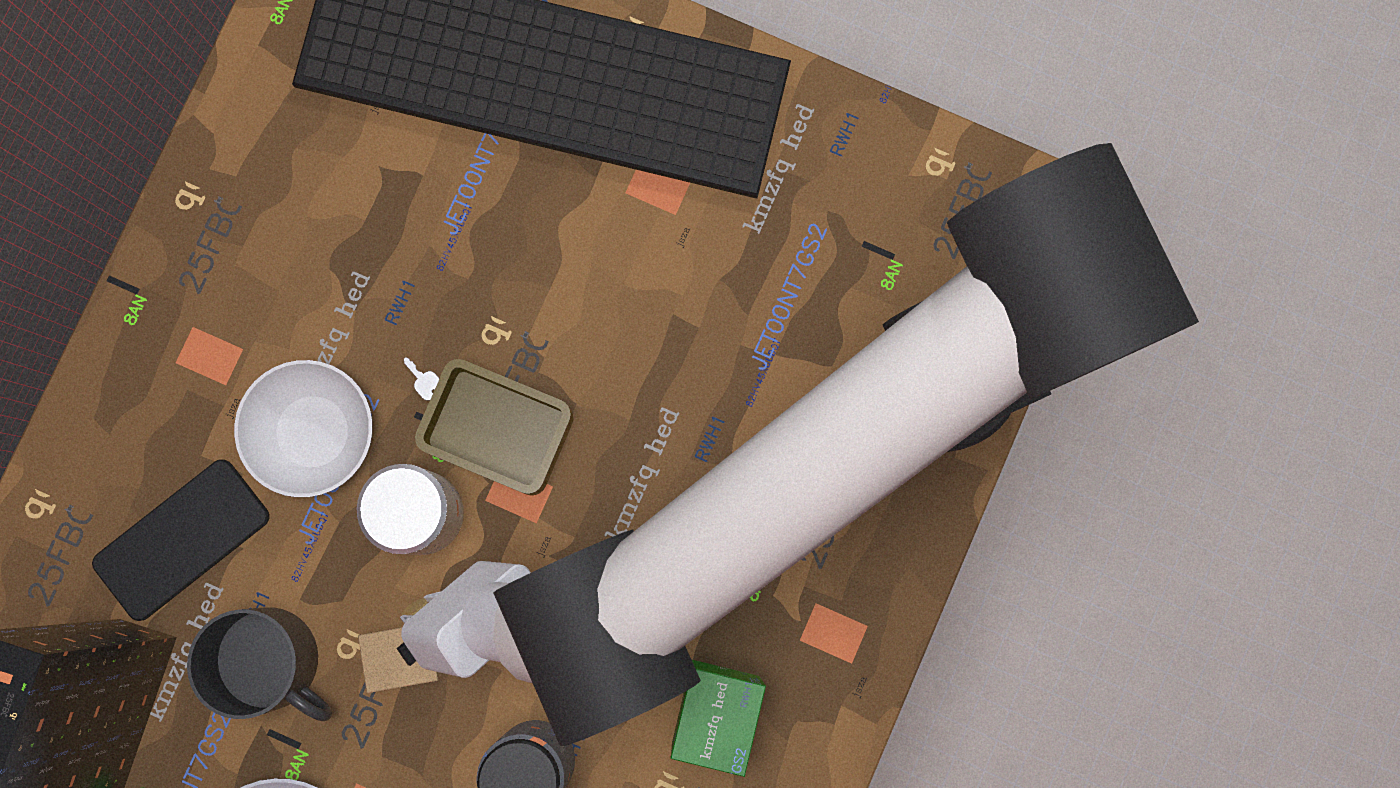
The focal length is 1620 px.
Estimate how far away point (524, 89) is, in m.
1.463
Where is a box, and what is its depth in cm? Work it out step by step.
Pixel: (389, 663)
Opposite edges: (394, 629), (404, 686)
Size in the image = sqrt((404 - 394)^2 + (686 - 629)^2) = 58 px
True size: about 5.0 cm
Distance from the camera = focal length * true size / size in the image = 1620 * 5.0 / 58 = 139.7 cm
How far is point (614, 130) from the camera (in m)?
1.463
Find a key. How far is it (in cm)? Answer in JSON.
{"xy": [423, 380], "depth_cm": 144.8}
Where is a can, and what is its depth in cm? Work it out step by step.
Pixel: (409, 510)
Opposite edges: (357, 509), (463, 509)
Size in the image = 463 - 357 = 106 px
True size: about 9.4 cm
Distance from the camera = focal length * true size / size in the image = 1620 * 9.4 / 106 = 143.7 cm
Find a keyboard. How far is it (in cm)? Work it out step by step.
Pixel: (555, 82)
Opposite edges: (311, 18), (773, 129)
Size in the image = sqrt((773 - 311)^2 + (129 - 18)^2) = 475 px
True size: about 43.1 cm
Distance from the camera = focal length * true size / size in the image = 1620 * 43.1 / 475 = 147.0 cm
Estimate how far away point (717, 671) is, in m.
1.337
